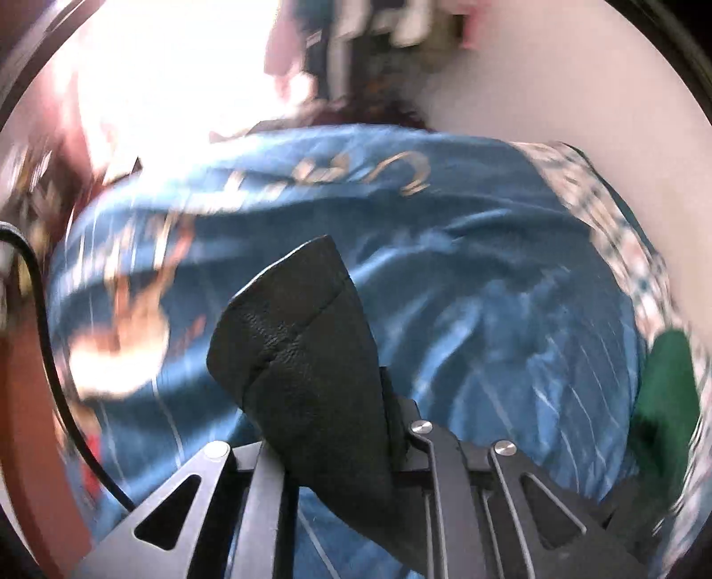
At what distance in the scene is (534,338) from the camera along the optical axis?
1.037 ft

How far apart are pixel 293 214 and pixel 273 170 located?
10.2cm

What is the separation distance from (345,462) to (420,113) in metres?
1.88

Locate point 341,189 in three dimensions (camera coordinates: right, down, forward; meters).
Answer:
(-0.022, -0.154, 0.354)

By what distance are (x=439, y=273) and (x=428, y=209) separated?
108 millimetres

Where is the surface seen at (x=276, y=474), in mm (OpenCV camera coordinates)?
(-23, 48, 62)

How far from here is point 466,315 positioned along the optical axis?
0.31 meters

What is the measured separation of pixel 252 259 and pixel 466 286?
26.1 cm

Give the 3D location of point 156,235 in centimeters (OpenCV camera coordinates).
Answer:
(-25.6, -8.4, 26.9)

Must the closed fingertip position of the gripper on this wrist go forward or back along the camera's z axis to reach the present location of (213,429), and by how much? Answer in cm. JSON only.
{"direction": "forward", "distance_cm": 6.5}

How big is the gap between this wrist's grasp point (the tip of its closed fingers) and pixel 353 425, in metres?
0.06

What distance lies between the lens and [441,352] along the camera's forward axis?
28.2 cm

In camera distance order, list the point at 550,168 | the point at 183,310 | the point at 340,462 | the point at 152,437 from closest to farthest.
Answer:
the point at 340,462 → the point at 152,437 → the point at 183,310 → the point at 550,168

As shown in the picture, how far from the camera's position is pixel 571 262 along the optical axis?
0.42 meters

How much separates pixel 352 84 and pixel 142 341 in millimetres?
1277

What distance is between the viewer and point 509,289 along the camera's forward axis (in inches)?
13.64

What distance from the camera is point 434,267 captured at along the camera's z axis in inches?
13.09

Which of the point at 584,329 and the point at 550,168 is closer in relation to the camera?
the point at 584,329

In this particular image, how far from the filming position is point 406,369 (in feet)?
0.87

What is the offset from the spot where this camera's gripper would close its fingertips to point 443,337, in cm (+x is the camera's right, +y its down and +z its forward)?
(9.6, 0.6, 16.0)

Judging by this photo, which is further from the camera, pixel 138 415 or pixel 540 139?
pixel 540 139

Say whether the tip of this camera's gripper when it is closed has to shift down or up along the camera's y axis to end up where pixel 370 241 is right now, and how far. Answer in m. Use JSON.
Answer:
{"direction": "up", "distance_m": 0.108}

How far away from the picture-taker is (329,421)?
0.221ft

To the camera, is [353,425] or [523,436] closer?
[353,425]

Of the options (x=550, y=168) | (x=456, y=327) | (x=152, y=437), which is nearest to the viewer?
(x=152, y=437)

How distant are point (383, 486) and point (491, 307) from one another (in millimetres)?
309

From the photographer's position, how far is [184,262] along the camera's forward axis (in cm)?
26.2
